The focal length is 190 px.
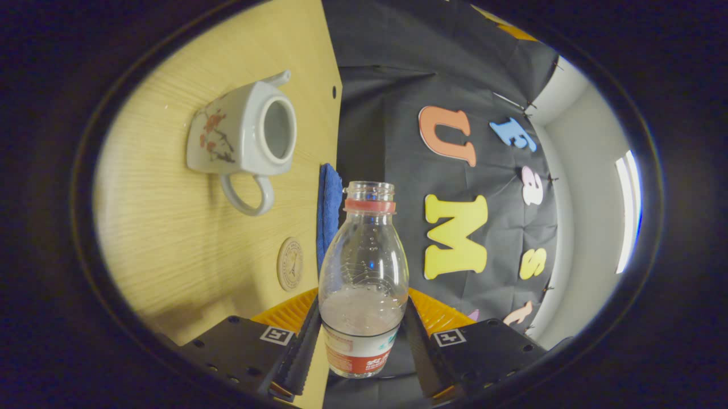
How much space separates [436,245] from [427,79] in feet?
3.375

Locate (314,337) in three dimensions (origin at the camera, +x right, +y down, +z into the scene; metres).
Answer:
(-0.031, 0.088, 0.081)

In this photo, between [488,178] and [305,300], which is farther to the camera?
[488,178]

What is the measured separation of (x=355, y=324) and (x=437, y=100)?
1042 millimetres

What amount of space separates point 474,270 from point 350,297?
2.540 feet

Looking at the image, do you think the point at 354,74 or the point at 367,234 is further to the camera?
the point at 354,74

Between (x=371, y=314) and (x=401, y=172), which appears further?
(x=401, y=172)

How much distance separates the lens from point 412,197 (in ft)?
2.211

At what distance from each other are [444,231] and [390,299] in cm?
64.0

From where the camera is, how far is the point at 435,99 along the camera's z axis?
29.16 inches

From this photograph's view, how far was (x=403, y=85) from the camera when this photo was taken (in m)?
0.734

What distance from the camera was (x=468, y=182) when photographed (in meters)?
0.697

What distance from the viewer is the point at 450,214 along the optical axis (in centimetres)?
66.9

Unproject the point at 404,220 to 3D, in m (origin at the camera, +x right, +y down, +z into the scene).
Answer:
(0.143, 0.050, 0.662)

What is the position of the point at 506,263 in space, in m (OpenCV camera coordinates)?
(0.693, 0.305, 0.659)

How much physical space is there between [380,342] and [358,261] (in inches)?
2.67

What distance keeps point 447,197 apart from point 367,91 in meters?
0.679

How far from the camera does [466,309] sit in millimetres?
612

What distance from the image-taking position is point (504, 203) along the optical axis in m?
0.694

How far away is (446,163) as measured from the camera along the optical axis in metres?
0.702

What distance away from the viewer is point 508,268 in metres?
0.656
